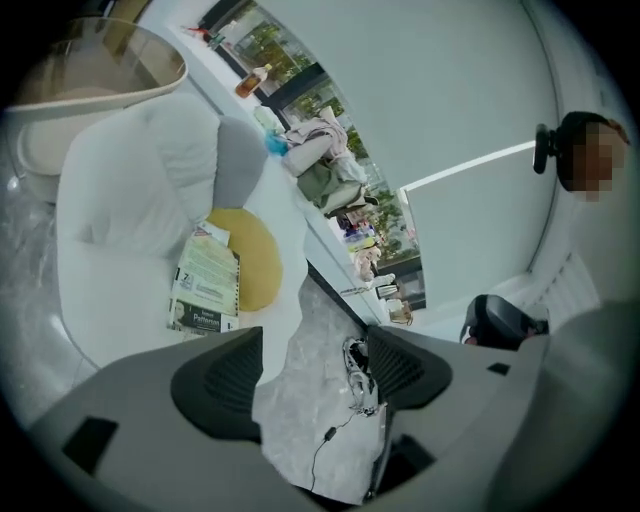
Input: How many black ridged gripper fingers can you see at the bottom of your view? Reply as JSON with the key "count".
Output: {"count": 2}
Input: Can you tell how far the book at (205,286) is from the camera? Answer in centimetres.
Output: 29 centimeters
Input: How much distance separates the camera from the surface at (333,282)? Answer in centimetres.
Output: 124 centimeters
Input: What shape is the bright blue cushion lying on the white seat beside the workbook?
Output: The cushion beside the workbook is mustard yellow rather than bright blue, and it looks rounded.
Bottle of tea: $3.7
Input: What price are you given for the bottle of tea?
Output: The bottle of tea costs $3.7.
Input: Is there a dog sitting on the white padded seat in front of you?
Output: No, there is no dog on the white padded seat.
